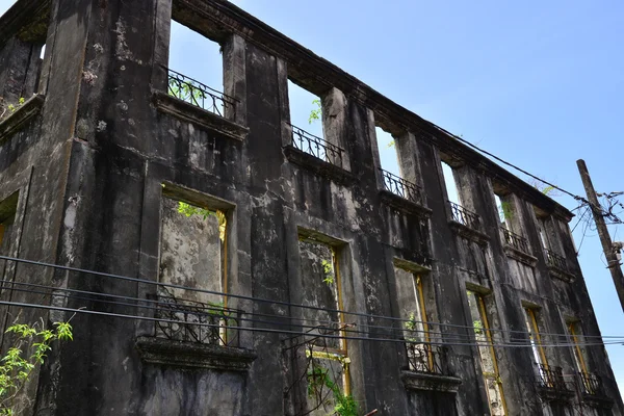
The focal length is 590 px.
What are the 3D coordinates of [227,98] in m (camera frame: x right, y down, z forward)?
(-1.38, -1.78, 9.56)

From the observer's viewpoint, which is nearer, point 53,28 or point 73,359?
point 73,359

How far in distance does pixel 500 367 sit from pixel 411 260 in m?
3.43

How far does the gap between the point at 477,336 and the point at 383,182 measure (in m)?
3.92

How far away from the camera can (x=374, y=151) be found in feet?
38.8

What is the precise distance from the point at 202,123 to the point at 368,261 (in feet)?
12.3

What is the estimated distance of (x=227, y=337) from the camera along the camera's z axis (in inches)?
309

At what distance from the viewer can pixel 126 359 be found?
21.6 feet

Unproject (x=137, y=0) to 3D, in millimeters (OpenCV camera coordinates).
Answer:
(-2637, -3141, 8906)

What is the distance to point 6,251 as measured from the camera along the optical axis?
8.33m

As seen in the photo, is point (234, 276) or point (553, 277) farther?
point (553, 277)

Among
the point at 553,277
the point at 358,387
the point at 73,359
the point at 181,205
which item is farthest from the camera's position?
the point at 553,277

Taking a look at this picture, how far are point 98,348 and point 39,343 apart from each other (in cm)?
61

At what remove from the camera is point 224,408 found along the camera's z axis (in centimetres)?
720

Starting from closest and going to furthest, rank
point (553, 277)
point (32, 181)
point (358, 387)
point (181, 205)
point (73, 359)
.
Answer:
point (73, 359) < point (32, 181) < point (358, 387) < point (181, 205) < point (553, 277)

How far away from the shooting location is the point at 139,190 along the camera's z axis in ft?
24.9

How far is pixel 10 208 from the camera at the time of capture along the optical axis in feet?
26.7

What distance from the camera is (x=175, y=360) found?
690 cm

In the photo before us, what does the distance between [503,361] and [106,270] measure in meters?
8.93

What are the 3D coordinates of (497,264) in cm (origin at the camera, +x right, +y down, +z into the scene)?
(430, 131, 1362)

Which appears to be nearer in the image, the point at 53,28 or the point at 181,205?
the point at 53,28

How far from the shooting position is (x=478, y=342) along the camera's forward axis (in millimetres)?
11688

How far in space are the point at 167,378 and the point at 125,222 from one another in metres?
1.95
